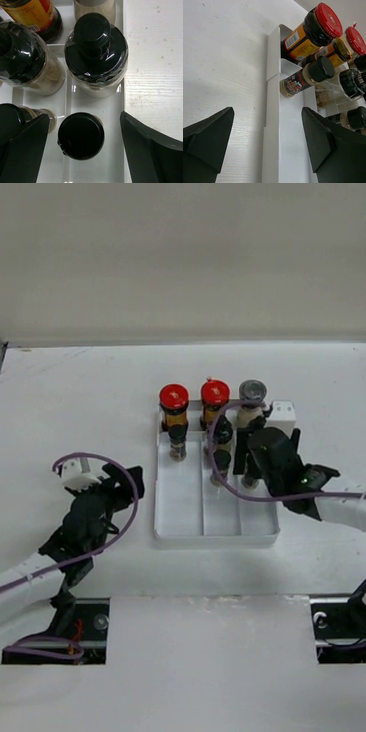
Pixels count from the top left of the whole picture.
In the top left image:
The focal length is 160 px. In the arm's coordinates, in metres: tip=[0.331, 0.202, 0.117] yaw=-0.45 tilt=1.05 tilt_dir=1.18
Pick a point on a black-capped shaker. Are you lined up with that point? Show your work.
Black-capped shaker: pixel (80, 135)
Spot straight below the gripper: (84, 116)
Gap right in the image ≈ -0.001 m
Gap up in the image ≈ -0.016 m
Image right, in the arm's axes = (cos(yaw), sin(yaw)) = (cos(-0.45), sin(-0.45)) = (0.900, -0.435)
Image up, in the arm's axes = (-sin(yaw), cos(yaw)) = (0.435, 0.900)
Move = gap right × image right + gap up × image up = -0.001 × (0.900, -0.435) + (-0.016) × (0.435, 0.900) = (-0.008, -0.014) m
Target = tip + move = (0.331, 0.202) + (-0.008, -0.014) = (0.323, 0.188) m
Length of the move = √((-0.008)² + (-0.014)²) = 0.016 m
Lined up (within 0.02 m)? 0.016 < 0.02, so yes
